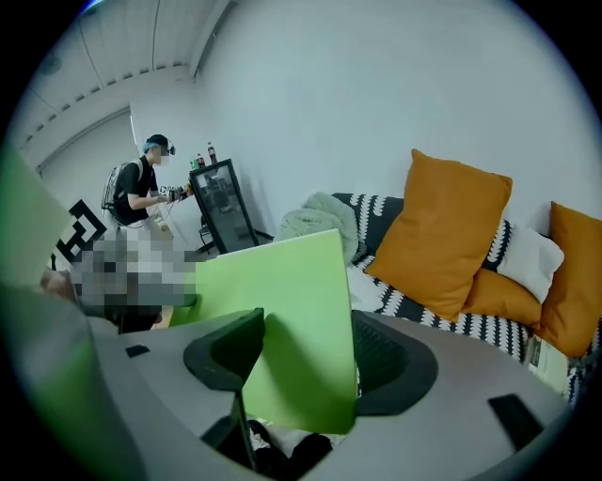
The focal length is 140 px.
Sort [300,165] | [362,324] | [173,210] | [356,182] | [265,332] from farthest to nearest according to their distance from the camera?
[173,210], [300,165], [356,182], [265,332], [362,324]

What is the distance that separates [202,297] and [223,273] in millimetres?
39

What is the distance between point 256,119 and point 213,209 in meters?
0.879

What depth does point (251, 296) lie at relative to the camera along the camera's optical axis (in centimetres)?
11.1

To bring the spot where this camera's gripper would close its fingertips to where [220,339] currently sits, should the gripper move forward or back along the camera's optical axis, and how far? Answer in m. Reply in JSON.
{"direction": "back", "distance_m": 0.056}

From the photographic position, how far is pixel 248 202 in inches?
69.50

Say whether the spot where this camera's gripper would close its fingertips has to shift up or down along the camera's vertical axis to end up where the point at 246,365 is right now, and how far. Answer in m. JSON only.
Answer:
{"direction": "down", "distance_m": 0.021}

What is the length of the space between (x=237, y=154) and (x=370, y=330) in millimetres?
1902

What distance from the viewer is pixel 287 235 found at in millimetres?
556

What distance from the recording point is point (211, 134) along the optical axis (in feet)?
5.181

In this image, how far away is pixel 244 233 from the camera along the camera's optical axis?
134.8 centimetres

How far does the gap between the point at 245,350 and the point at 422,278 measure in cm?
49.5

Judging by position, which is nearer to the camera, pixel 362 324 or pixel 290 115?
pixel 362 324

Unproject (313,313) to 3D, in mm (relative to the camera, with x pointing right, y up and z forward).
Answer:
(7, -50, 93)

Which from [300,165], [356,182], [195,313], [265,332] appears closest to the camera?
[265,332]

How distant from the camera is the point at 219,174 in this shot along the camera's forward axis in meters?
1.040

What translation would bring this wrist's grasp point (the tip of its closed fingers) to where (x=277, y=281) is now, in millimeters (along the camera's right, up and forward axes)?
(-14, 21, 3)

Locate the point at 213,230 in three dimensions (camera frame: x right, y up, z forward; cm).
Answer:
(-86.5, 10.7, 120.8)

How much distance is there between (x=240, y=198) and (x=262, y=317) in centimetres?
128.5

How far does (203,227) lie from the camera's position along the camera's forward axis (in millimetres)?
1799

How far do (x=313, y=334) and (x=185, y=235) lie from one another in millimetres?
2423

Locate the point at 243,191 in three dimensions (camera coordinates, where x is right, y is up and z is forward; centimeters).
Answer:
(-80.5, 67.0, 172.2)

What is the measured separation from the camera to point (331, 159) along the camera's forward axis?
72.1 centimetres

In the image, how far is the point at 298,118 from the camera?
717mm

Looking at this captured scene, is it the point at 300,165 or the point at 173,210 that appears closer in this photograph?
the point at 300,165

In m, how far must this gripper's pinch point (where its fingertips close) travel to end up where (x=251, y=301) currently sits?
0.037

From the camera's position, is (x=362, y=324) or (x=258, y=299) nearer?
(x=362, y=324)
